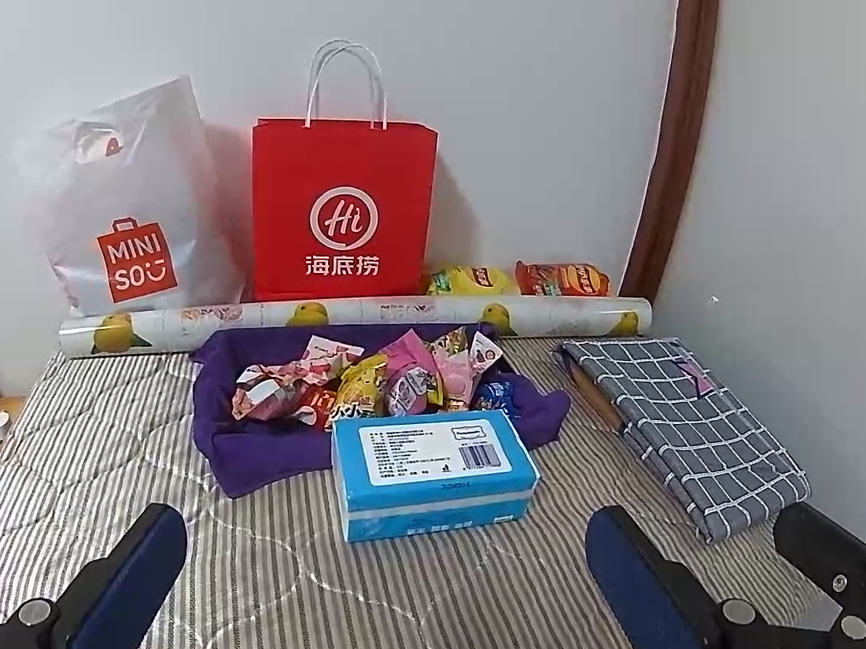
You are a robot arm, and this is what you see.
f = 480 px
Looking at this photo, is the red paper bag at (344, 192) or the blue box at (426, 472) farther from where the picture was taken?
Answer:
red paper bag
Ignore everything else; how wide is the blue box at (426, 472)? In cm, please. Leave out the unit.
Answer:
9.6
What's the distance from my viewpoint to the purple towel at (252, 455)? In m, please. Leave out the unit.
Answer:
0.399
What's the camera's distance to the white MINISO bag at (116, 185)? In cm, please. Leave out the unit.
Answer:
45.3
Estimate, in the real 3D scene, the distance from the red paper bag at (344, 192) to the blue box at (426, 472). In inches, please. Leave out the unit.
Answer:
14.4
